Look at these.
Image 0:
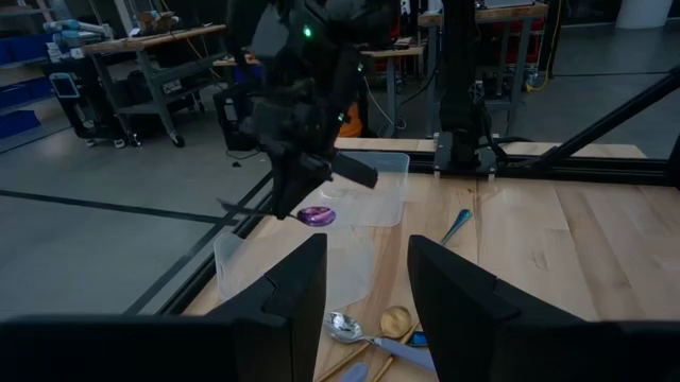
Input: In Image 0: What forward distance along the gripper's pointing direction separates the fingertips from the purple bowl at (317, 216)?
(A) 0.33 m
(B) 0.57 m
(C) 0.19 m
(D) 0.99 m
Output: A
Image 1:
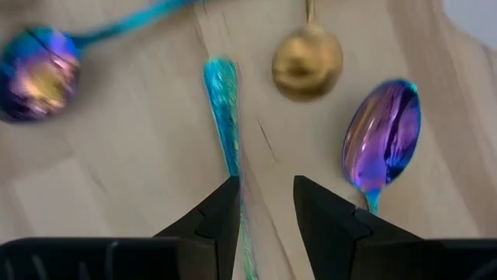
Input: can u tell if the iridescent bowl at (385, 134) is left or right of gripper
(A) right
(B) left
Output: A
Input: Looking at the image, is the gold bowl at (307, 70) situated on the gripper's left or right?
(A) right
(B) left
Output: A
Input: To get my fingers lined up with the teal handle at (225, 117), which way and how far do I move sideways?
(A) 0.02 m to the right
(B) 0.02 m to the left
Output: B
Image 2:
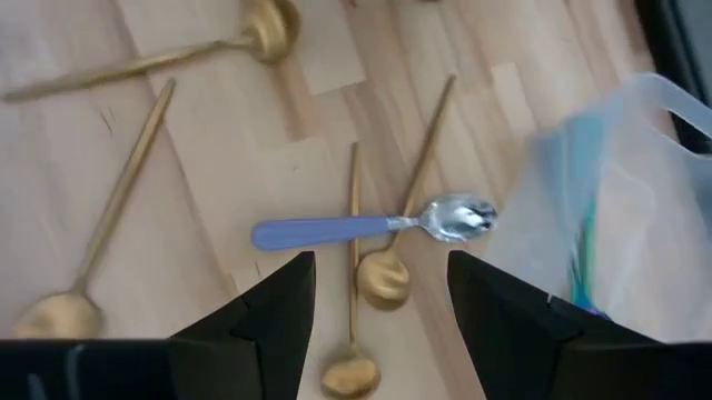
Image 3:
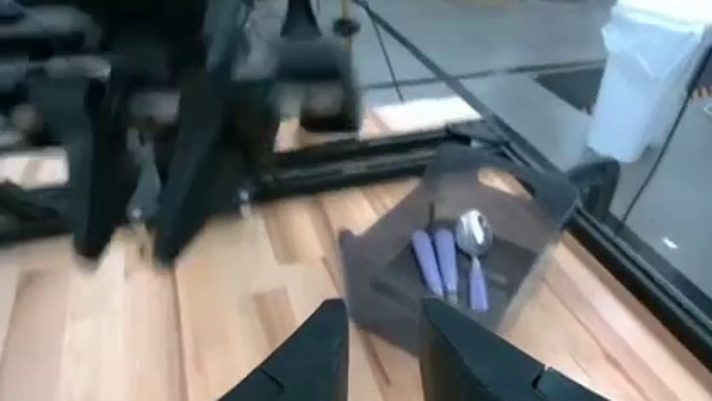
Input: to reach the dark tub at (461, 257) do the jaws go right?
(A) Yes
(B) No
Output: A
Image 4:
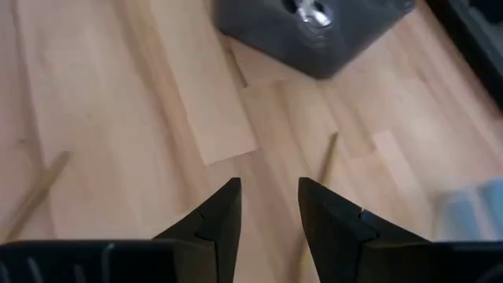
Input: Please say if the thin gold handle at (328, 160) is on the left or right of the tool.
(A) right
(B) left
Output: A
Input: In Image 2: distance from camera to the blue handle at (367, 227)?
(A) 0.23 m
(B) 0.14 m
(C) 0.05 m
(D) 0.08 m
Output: A
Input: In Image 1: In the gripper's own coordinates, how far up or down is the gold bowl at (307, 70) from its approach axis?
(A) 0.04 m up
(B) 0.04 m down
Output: A
